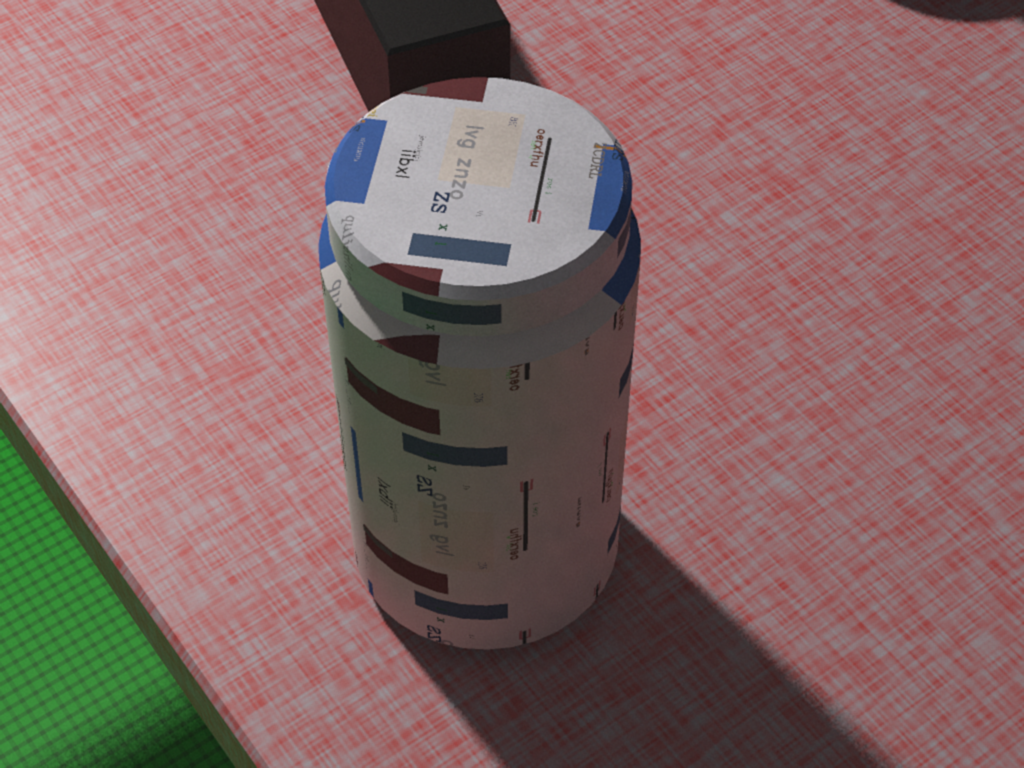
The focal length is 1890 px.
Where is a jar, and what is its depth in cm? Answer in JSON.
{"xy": [481, 354], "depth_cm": 38.1}
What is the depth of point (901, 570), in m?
0.49
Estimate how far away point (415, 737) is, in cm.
46.1
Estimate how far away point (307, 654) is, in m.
0.47
